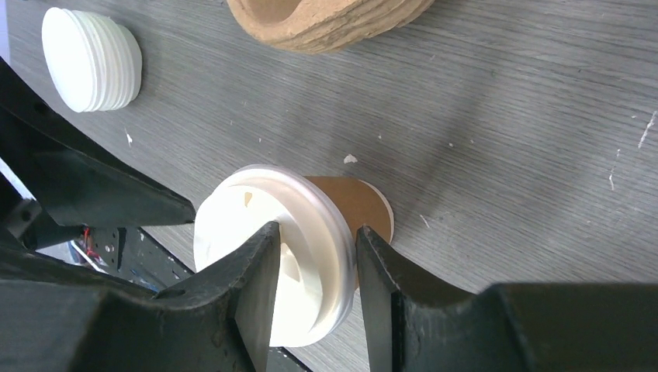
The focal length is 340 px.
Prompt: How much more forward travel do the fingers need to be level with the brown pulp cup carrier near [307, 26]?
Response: 6.1 centimeters

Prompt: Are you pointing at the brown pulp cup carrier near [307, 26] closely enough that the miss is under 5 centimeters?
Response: no

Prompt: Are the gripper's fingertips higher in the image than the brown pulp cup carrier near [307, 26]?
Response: no

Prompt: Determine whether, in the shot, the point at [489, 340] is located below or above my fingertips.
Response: below

